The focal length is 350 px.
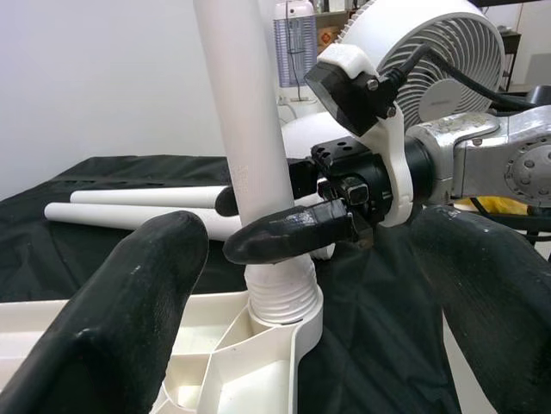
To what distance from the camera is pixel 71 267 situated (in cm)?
37.2

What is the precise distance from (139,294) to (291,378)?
18.4 centimetres

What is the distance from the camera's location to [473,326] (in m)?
0.075

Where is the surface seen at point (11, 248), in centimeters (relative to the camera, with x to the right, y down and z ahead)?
(-33.0, 4.2, 42.1)

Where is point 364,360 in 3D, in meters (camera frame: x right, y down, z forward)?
(0.060, 0.105, 0.249)

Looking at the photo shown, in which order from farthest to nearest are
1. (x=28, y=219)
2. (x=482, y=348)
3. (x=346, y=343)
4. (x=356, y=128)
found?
(x=28, y=219) > (x=346, y=343) > (x=356, y=128) > (x=482, y=348)

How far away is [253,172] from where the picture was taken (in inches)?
9.08

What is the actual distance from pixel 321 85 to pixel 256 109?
48 mm

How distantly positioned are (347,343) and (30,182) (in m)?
0.575

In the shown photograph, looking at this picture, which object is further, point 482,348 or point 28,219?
point 28,219

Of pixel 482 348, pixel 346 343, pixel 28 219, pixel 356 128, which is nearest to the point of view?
pixel 482 348

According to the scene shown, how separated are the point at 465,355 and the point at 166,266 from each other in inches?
2.78

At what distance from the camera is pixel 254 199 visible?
0.237m

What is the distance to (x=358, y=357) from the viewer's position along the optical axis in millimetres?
251

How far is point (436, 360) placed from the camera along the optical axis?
0.243m

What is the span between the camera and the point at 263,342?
0.238 metres

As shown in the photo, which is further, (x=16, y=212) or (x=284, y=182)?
(x=16, y=212)

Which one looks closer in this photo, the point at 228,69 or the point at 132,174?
the point at 228,69

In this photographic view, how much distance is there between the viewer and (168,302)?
0.236 ft

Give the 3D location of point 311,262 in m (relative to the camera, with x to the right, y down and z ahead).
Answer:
(0.024, 0.038, 0.268)

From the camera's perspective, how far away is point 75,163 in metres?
0.649

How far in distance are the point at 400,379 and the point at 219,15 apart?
0.262 metres

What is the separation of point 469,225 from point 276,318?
194 millimetres
